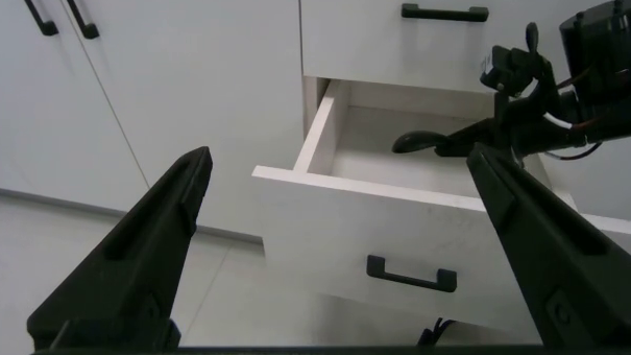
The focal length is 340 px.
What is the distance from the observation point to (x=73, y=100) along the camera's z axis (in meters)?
0.66

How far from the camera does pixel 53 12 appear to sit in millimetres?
549

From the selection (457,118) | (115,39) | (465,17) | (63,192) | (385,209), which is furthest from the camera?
(63,192)

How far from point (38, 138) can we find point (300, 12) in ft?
2.22

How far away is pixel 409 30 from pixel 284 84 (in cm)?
19.9

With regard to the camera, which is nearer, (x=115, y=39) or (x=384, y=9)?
(x=384, y=9)

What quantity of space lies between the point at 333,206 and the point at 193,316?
1.896ft

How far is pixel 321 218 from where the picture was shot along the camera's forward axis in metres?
0.38

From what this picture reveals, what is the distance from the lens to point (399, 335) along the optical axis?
0.73 meters

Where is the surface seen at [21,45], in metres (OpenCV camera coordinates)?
(-0.517, -0.233, 0.607)

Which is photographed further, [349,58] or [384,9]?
[349,58]

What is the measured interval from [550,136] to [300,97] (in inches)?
13.58

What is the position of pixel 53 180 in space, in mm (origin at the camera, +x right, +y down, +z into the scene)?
(-650, 6, 853)

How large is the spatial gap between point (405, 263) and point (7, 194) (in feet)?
4.00

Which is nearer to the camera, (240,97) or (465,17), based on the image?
(465,17)

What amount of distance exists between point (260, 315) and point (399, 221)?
0.53 metres

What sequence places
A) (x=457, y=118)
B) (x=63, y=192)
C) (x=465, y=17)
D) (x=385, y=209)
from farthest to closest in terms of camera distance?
(x=63, y=192)
(x=457, y=118)
(x=465, y=17)
(x=385, y=209)

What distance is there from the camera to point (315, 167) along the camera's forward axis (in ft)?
1.56

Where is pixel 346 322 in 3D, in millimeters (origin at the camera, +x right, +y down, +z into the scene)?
(69, 320, 756)

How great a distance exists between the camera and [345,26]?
1.522 ft

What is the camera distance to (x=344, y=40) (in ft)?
1.56

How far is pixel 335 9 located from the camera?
0.45 metres

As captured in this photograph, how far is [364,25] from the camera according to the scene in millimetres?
458
